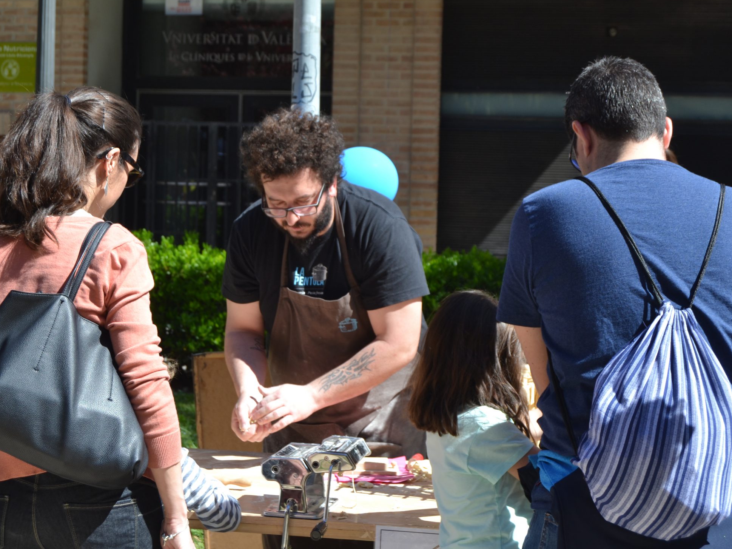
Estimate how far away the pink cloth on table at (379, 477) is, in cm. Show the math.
Endpoints: (336, 480), (410, 471)
True span: about 26.5 cm
Span in the image = sqrt((410 - 336)^2 + (480 - 471)^2) = 75 px
Focal length: about 870 px
Depth = focal length * true span / span in the image = 870 * 26.5 / 75 = 307.4 cm
